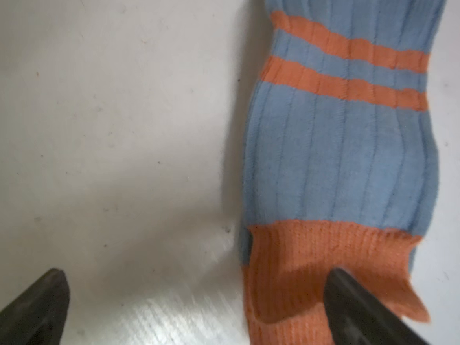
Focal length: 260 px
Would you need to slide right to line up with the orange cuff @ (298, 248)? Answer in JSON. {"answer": true}
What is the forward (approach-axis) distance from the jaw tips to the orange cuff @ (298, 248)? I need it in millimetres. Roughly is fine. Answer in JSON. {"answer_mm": 21}
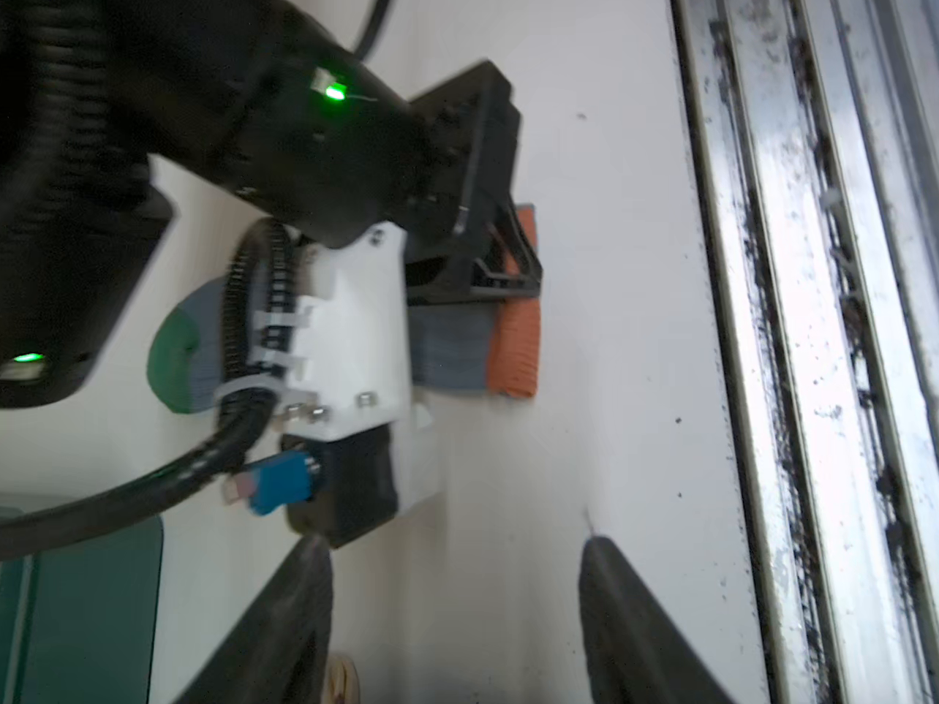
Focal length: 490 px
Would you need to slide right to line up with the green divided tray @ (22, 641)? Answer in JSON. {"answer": false}
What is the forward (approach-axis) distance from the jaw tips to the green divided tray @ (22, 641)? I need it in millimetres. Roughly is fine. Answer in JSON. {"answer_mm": 89}
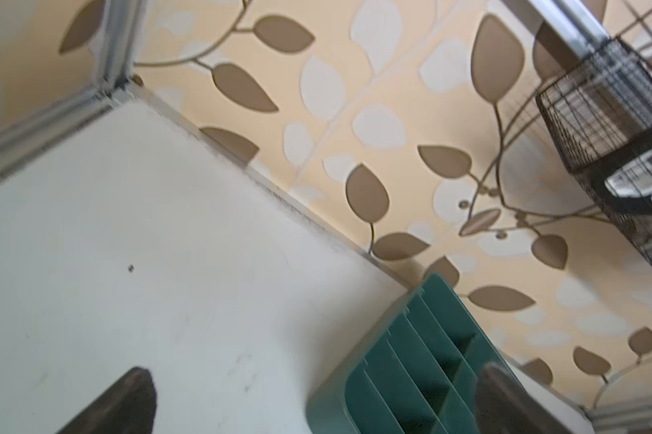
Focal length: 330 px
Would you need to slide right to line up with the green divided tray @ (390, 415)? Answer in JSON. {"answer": true}
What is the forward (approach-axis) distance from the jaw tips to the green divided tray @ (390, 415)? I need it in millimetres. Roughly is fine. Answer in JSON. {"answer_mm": 165}
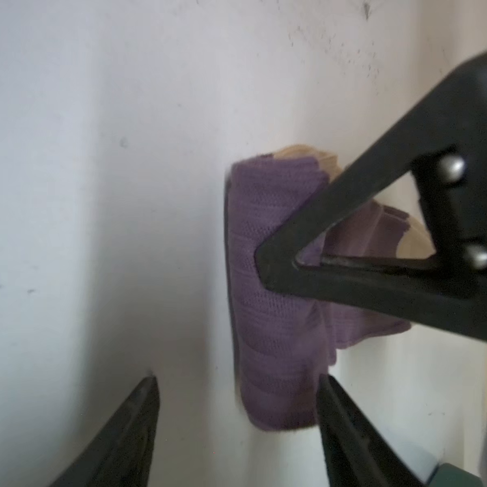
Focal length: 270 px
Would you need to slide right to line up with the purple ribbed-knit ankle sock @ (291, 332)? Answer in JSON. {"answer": true}
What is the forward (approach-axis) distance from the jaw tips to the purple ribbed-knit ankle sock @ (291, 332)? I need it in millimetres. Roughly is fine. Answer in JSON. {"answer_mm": 19}
